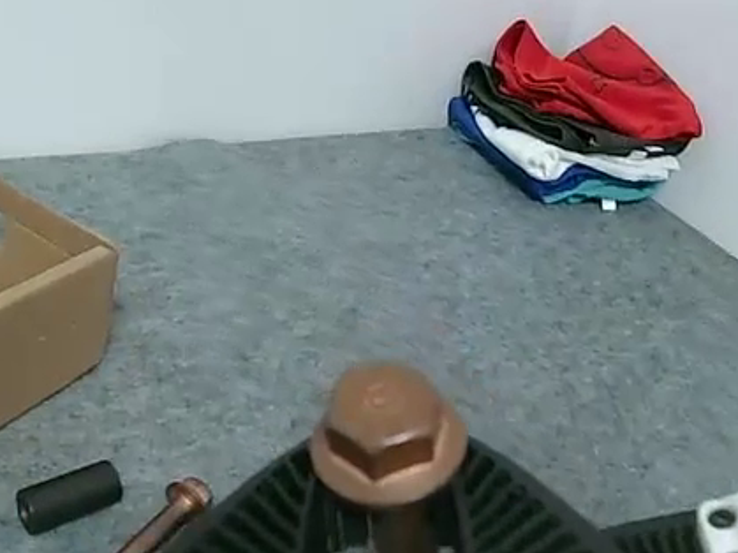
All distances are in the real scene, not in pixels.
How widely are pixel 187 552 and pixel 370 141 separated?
59.8 cm

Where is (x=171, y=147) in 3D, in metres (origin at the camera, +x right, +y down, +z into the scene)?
(-0.137, -0.090, 0.575)

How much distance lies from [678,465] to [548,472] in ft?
0.295

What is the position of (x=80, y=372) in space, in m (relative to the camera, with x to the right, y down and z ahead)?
(-0.130, 0.044, 0.373)

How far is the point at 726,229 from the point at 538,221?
0.632ft

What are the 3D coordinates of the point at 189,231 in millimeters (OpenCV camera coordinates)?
(-109, -27, 497)

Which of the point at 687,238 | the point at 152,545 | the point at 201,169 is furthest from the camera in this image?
the point at 687,238

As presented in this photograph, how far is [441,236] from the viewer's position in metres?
0.577

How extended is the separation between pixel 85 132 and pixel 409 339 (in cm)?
25.1

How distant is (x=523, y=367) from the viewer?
47.6cm

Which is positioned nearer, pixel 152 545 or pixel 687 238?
pixel 152 545

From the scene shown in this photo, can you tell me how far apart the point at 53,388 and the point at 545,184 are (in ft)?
1.390

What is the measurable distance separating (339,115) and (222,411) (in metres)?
0.337

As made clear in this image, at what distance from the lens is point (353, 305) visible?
1.573ft

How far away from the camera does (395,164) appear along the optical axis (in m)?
0.652

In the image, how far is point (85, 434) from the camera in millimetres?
355

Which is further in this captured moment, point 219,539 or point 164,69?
point 164,69

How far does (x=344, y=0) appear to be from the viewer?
0.594 meters

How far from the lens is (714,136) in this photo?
0.690 metres

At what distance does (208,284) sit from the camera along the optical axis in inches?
18.15

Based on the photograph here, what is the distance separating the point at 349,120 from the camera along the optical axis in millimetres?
666

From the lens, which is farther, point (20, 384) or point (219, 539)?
point (20, 384)

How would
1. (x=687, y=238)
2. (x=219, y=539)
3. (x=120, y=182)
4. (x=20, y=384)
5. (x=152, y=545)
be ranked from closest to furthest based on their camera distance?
(x=219, y=539)
(x=152, y=545)
(x=20, y=384)
(x=120, y=182)
(x=687, y=238)
